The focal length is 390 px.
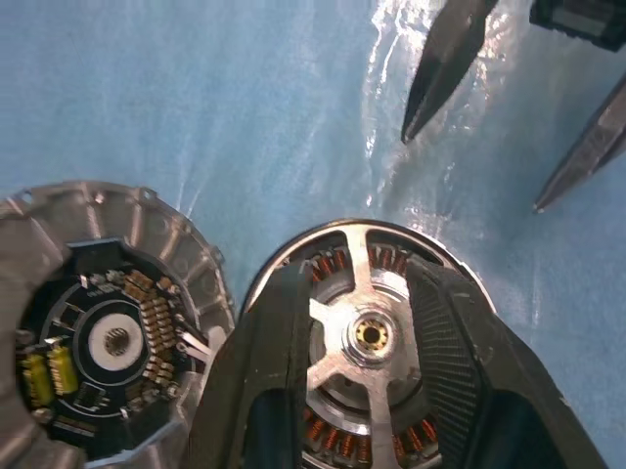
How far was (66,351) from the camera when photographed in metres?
0.10

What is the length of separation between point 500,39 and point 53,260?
0.23m

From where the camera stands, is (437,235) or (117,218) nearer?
(117,218)

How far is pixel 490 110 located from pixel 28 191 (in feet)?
0.64

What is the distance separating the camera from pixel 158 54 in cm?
23.6

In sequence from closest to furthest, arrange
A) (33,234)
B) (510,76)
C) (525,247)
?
1. (33,234)
2. (525,247)
3. (510,76)

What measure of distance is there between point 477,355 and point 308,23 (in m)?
0.21

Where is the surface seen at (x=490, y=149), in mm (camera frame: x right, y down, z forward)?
(85, -43, 186)

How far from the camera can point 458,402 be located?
0.230 ft

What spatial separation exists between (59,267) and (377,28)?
0.20 metres

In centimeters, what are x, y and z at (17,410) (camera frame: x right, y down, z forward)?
(-6.7, 3.9, 8.6)

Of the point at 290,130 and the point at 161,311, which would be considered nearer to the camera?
the point at 161,311

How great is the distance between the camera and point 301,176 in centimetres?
19.3

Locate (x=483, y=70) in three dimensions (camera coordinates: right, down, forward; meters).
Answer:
(0.088, -0.087, 0.199)

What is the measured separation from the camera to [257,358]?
6.6 cm

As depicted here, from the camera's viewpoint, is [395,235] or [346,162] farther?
[346,162]

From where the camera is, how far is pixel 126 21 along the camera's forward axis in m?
0.25

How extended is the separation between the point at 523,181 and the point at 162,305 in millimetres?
165

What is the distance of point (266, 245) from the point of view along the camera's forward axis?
18.8 cm

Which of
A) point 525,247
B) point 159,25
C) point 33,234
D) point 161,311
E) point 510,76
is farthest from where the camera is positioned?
point 159,25

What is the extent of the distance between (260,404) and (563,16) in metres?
0.16

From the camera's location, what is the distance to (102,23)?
253 millimetres

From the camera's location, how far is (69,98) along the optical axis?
238 mm
